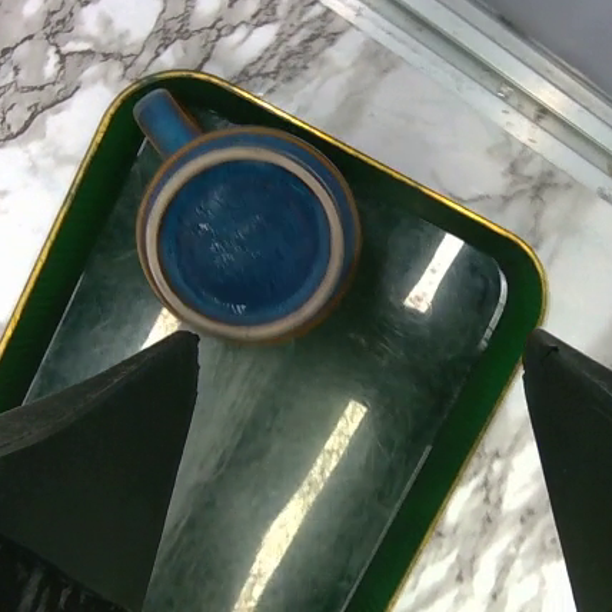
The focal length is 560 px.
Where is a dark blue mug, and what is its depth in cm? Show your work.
Location: (249, 229)
Opposite edges: (145, 197), (352, 270)
Size in the image = √((352 − 145)² + (270 − 197)²) = 219 px
Real size ≈ 5.8 cm
Distance from the camera = focal length × real size / size in the image = 560 × 5.8 / 219 = 14.8 cm
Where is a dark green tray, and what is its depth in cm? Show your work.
Location: (408, 372)
Opposite edges: (36, 267), (452, 486)
Size in the image = √((452 − 36)² + (486 − 267)²) = 470 px
Real size ≈ 18.6 cm
Distance from the camera = focal length × real size / size in the image = 560 × 18.6 / 470 = 22.2 cm
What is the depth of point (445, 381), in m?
0.249
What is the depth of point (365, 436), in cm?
24.7
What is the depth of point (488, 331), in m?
0.249
